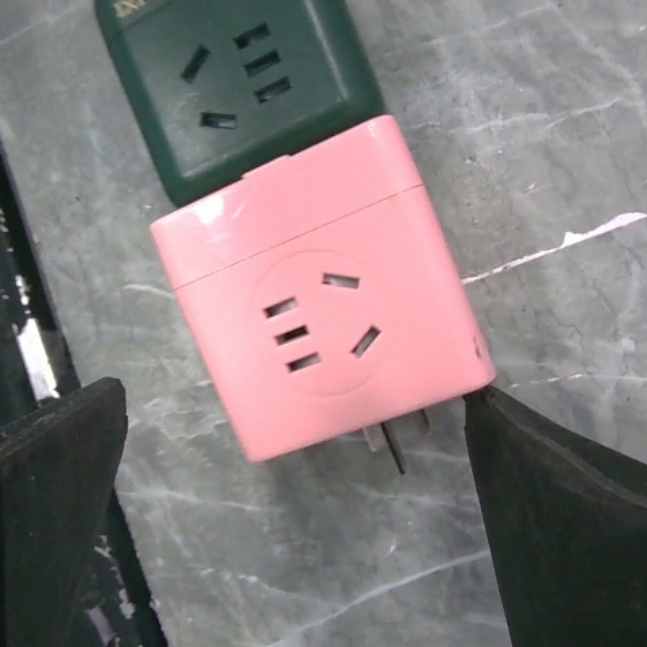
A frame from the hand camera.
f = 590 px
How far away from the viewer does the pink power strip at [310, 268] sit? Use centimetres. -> 12.2
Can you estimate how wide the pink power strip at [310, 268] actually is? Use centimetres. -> 5.7
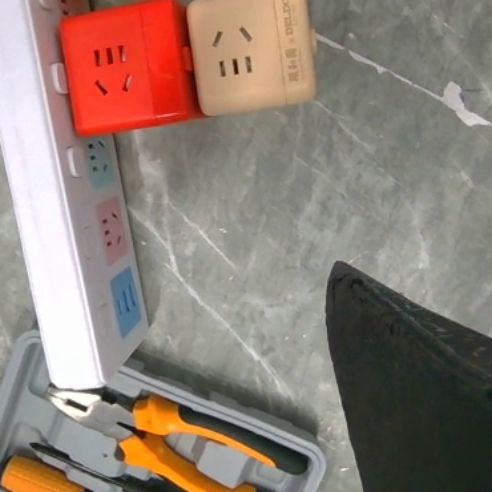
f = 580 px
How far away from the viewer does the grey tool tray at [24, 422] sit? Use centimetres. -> 37.7
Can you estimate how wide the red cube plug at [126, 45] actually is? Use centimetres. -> 6.1
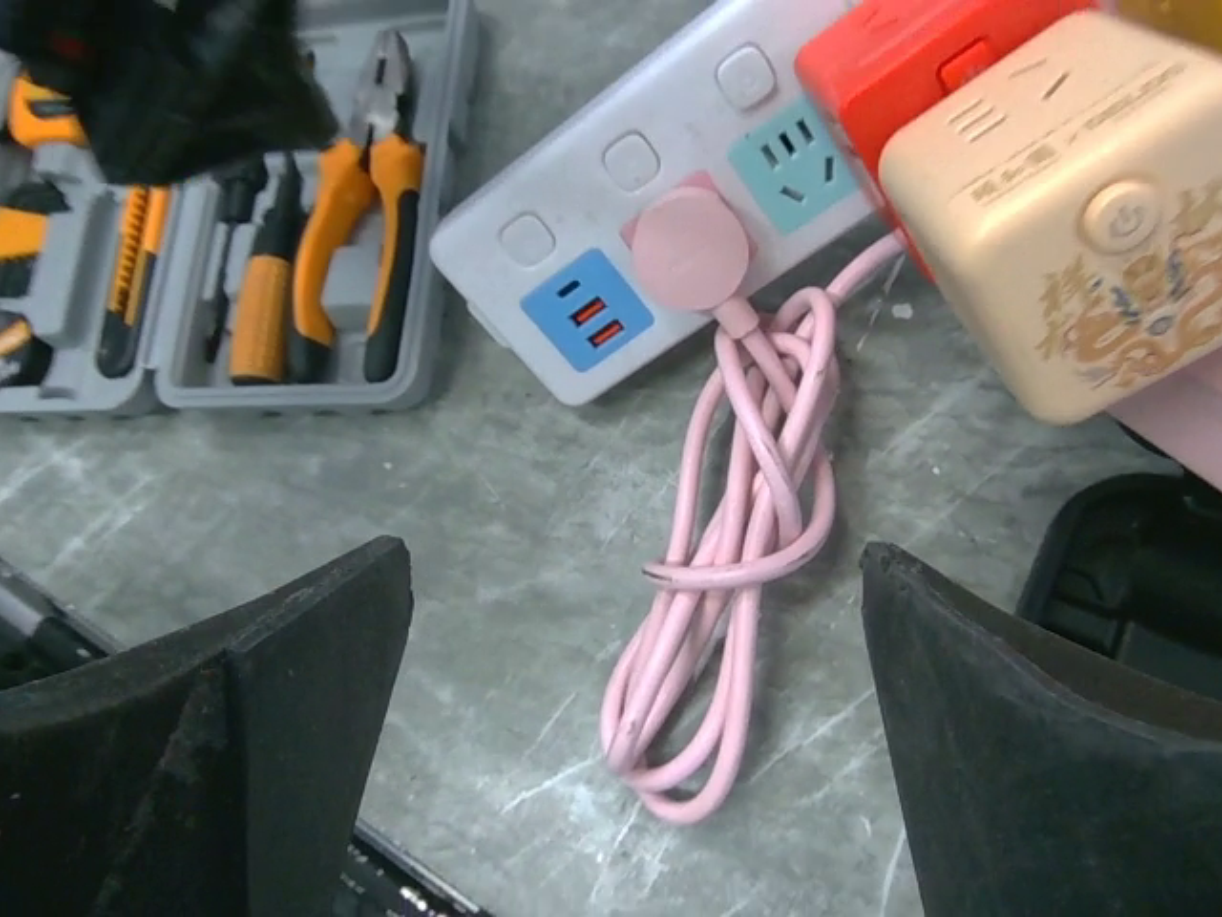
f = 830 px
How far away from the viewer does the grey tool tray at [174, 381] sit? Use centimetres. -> 34.4
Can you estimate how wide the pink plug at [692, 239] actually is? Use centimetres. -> 3.6
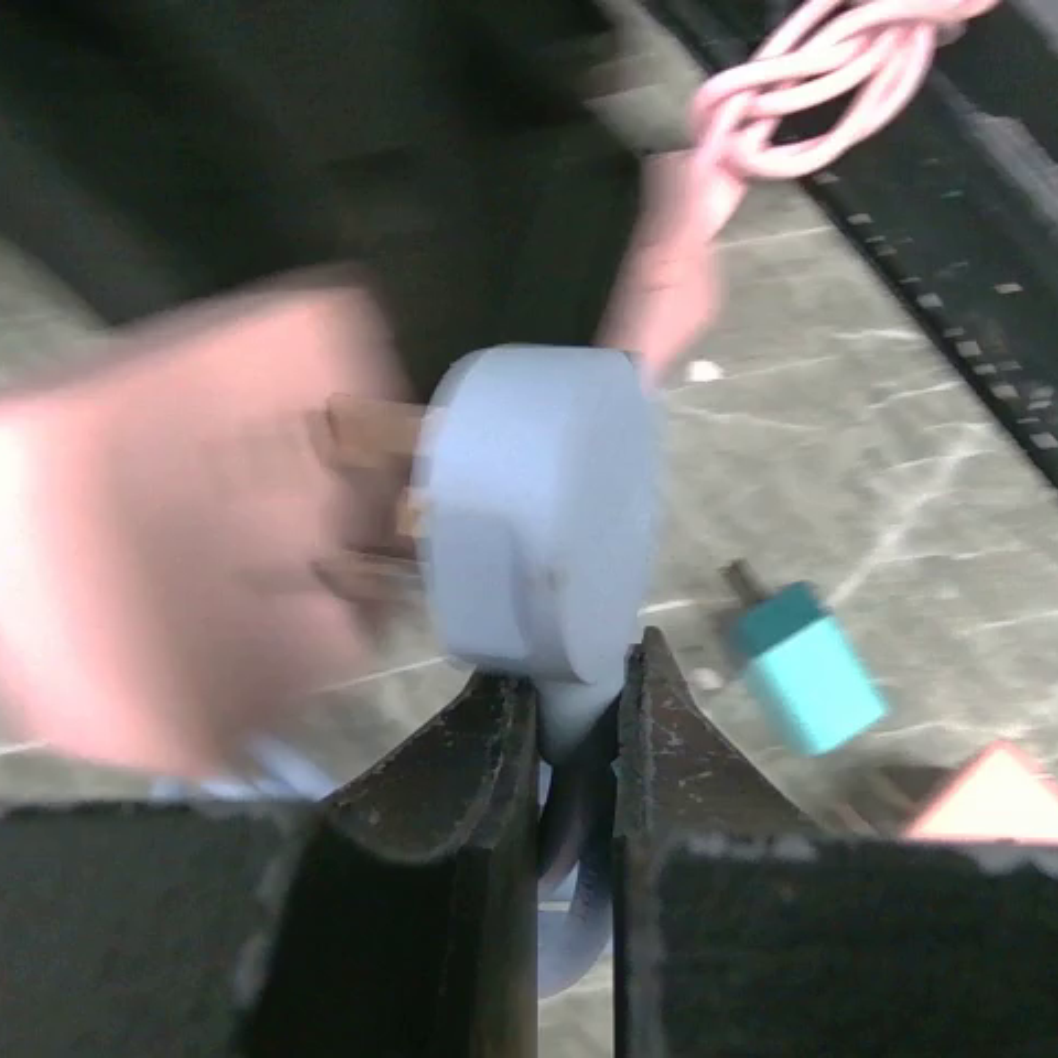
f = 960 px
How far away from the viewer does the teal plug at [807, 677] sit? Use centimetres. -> 26.4
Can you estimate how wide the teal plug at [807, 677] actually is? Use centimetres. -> 3.0
